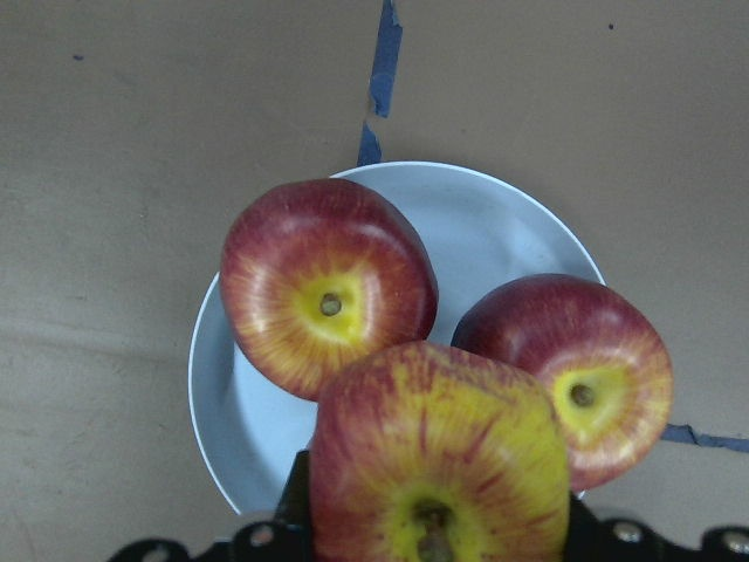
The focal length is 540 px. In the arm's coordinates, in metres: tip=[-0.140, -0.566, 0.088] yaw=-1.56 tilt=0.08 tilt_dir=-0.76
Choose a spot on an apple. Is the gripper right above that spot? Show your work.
Apple: at (438, 456)
Going straight down, the gripper lands at: (417, 478)
Error right in the picture ≈ -0.001 m
Error up in the picture ≈ 0.022 m
Picture right, in the arm's axes = (cos(yaw), sin(yaw)) = (cos(-1.56), sin(-1.56)) = (0.011, -1.000)
Picture up, in the arm's axes = (-sin(yaw), cos(yaw)) = (1.000, 0.011)
Move = error right * picture right + error up * picture up = -0.001 * (0.011, -1.000) + 0.022 * (1.000, 0.011) = (0.022, 0.001) m
Goal = tip + move = (-0.140, -0.566) + (0.022, 0.001) = (-0.118, -0.565) m
Distance to move = sqrt(0.022^2 + 0.001^2) = 0.022 m
Lined up (within 0.02 m)? 0.022 >= 0.02, so no
